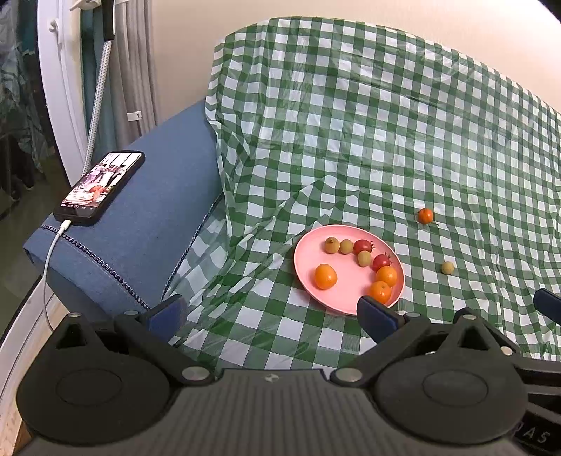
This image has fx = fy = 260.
The spot at (x=286, y=364) — depth? Give it in cm.
About 31.2cm.
Depth to the spot at (x=149, y=75), please. Give it in cm.
The camera is 80.1cm from the spot at (x=149, y=75).
Of the two, the spot at (x=206, y=296) and the spot at (x=110, y=268), which is closest to the camera?
Looks like the spot at (x=110, y=268).
Estimate the real-world distance between the spot at (x=110, y=268) and the spot at (x=206, y=296). Give it in cm.
Approximately 15.4cm.
Depth order question: does the spot at (x=119, y=204) come after the spot at (x=440, y=70) going away from the camera?
no
What is the distance between the spot at (x=440, y=70) and the spot at (x=149, y=75), measured point to point? Give it in cm.
~101.4cm
Would you say the spot at (x=229, y=154) lies more than 20cm from where the camera is?
yes
